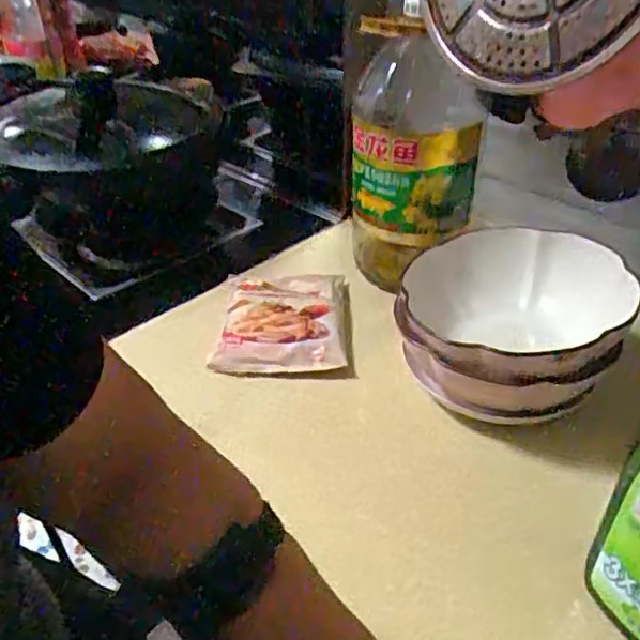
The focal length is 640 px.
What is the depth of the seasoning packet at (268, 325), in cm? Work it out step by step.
Opposite edges: (207, 358), (348, 358)
Actual span ~ 16.6 cm
Span in pixels = 348 - 207 = 141 px
Distance = focal length * actual span / span in pixels = 640 * 16.6 / 141 = 75.3 cm
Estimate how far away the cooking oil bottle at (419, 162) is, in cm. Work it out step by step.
Opposite edges: (395, 37), (395, 291)
Actual span ~ 30.6 cm
Span in pixels = 291 - 37 = 254 px
Distance = focal length * actual span / span in pixels = 640 * 30.6 / 254 = 77.1 cm
